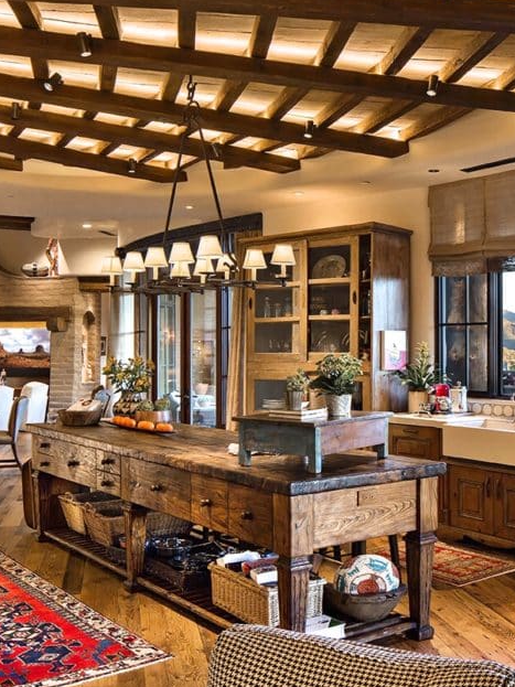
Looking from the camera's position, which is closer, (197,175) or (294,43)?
(294,43)

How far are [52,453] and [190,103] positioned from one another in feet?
7.98

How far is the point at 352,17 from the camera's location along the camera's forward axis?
11.3 ft

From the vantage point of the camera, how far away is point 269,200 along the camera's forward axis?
25.1 feet

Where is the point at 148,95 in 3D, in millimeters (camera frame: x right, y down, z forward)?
(-682, -1549, 5429)

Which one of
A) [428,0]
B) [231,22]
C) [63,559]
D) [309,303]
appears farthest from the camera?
[309,303]

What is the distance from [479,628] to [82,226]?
6.84 m

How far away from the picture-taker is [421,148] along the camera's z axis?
594 cm

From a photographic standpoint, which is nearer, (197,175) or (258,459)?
(258,459)

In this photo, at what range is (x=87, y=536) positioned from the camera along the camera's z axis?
561 cm

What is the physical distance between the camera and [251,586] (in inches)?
151

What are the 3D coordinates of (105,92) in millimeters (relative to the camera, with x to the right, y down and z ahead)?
(-908, -1501, 5192)

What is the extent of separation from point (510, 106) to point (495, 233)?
1.55 metres

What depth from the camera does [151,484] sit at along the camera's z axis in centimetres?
443

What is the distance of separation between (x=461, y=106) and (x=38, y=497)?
3.71 m

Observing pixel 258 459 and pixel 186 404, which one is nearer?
pixel 258 459

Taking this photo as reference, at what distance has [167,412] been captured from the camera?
533 cm

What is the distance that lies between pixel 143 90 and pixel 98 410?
2052 millimetres

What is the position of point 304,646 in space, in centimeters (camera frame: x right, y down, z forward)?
(8, 52, 148)

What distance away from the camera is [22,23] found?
4.03 meters

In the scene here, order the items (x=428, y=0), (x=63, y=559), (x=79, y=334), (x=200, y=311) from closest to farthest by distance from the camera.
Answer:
(x=428, y=0) → (x=63, y=559) → (x=200, y=311) → (x=79, y=334)

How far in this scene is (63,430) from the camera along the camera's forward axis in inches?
217

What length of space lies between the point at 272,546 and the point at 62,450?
2.38 metres
